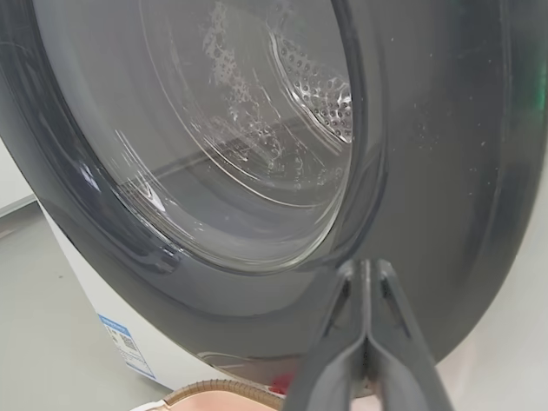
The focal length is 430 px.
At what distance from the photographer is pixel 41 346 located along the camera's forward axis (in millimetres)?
785

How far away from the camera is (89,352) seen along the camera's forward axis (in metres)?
0.746

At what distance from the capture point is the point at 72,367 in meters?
0.723

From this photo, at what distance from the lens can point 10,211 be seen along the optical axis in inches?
43.11

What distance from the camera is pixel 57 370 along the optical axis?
722mm
